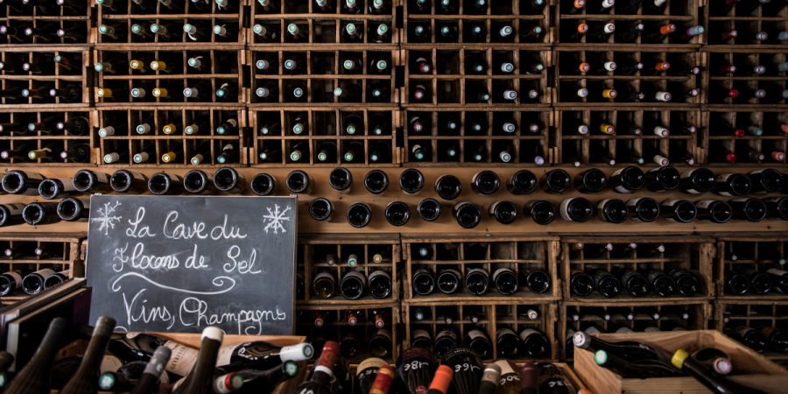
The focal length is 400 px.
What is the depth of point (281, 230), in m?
1.191
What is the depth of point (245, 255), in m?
1.182
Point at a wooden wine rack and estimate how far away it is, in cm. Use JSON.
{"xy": [621, 320], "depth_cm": 129.9}
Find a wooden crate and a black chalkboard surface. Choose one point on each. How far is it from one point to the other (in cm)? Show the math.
Wooden crate: at (489, 262), depth ≈ 124.3 cm
Black chalkboard surface: at (193, 263), depth ≈ 118.0 cm
Gap across the image ≈ 88.0 cm
Depth gap = 124.3 - 118.0 = 6.3 cm
Straight-line distance = √(gap across the image² + depth gap²) = √(88.0² + 6.3²) = 88.2 cm
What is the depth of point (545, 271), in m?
1.265
